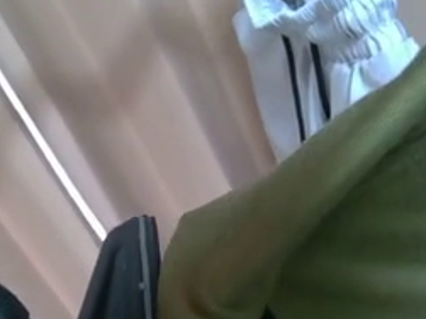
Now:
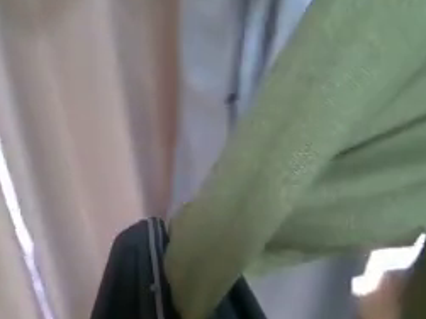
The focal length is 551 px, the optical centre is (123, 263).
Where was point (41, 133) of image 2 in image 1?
[138, 205]
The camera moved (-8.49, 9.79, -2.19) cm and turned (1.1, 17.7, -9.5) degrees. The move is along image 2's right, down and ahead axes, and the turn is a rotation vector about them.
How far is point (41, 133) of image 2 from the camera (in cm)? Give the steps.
In image 1: (138, 205)
Lens distortion: small
Without the rotation = (138, 205) rotated by (-1.1, -17.7, 9.5) degrees = (-26, 203)
Shift in y = 203 - 133 = 70 px
Pixels from centre = 203 - 263 = -60 px
Depth = (focal length * move down - pixels from centre * move ahead) / shift = (551 * 9.79 - (-60) * (-2.19)) / 70 = (5394.29 - 131.4) / 70 = 5262.89 / 70 = 75.2 cm
